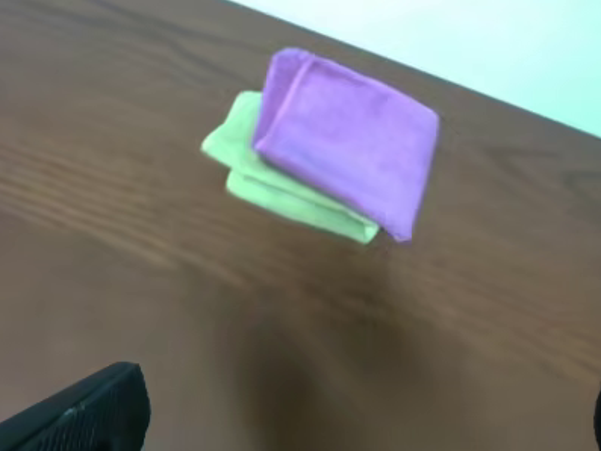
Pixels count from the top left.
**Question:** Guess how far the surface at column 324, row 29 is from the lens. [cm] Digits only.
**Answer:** 59.0

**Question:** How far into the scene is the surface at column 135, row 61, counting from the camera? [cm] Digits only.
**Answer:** 49.8

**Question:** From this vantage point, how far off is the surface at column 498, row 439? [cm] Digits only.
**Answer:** 35.3

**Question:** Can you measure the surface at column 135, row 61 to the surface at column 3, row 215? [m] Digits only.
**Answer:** 0.198

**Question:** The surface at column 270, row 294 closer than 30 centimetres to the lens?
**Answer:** no

